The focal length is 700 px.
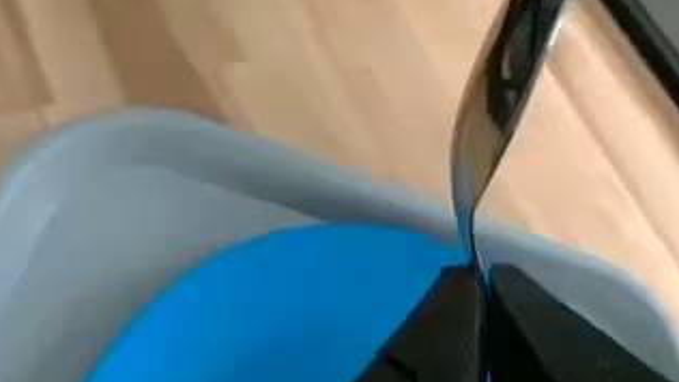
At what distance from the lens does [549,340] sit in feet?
0.251

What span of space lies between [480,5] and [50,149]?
0.986 feet

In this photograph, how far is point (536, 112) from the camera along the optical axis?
444 millimetres

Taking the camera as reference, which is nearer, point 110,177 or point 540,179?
point 110,177

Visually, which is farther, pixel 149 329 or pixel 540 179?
pixel 540 179

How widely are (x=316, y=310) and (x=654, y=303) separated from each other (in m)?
0.191

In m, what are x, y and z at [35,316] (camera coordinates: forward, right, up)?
(0.296, -0.120, -0.050)

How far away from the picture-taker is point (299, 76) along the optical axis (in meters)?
0.400

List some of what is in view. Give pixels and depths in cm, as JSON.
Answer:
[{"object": "spoon", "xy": [529, 24], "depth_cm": 11.0}, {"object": "tray", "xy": [1, 282], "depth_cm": 29.1}, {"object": "plate", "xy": [256, 333], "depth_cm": 30.9}]

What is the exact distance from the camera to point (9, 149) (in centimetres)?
33.0

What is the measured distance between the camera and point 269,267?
0.319 m

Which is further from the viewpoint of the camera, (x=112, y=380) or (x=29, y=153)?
(x=29, y=153)

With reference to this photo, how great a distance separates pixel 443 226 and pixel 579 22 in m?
0.244

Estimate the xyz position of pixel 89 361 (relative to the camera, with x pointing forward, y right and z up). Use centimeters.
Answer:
(29.3, -9.8, -6.8)

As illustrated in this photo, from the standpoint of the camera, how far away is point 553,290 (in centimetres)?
37.6

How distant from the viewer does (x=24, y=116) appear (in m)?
0.340

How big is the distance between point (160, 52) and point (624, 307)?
28.7cm

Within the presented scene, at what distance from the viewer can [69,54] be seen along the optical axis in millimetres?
363
